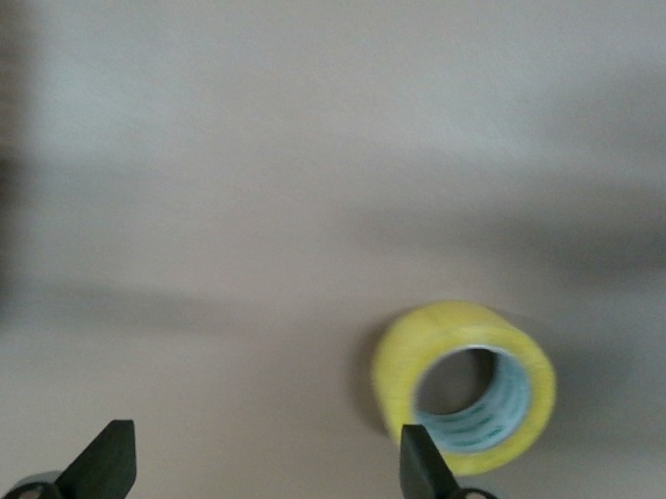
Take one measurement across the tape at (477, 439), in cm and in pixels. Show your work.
True span ≈ 12.2 cm
Edges: (379, 341), (542, 429)
Span in the image = √((542 - 379)² + (429 - 341)²) = 185 px
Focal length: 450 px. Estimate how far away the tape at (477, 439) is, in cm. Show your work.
Distance = focal length · true span / span in the image = 450 · 12.2 / 185 = 29.7 cm
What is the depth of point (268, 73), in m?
0.286
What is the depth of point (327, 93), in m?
0.289
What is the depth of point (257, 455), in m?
0.351
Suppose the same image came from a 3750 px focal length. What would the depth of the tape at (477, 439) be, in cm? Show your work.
Distance = focal length · true span / span in the image = 3750 · 12.2 / 185 = 247.3 cm
